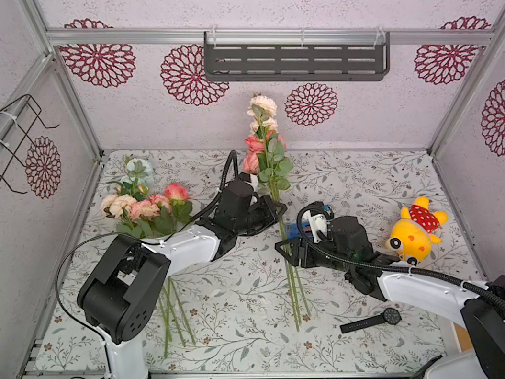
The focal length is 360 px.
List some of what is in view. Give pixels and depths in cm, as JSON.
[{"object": "black wristwatch", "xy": [391, 315], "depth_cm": 87.3}, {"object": "yellow plush toy", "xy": [412, 237], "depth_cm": 93.3}]
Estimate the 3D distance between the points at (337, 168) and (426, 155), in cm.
32.4
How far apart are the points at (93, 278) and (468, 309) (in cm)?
51.3
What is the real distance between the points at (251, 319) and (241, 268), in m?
0.142
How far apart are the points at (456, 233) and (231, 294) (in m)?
0.667
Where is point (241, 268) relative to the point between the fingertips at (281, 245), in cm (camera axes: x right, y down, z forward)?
-9.9, 7.7, 9.5
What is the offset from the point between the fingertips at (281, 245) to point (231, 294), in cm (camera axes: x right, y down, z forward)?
-12.3, 13.5, 4.8
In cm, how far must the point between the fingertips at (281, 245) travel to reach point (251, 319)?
19.6
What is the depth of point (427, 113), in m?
1.173
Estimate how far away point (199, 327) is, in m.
0.861
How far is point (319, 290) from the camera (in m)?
0.921
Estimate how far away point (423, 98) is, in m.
1.125
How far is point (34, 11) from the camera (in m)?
0.877
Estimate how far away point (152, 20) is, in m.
0.930
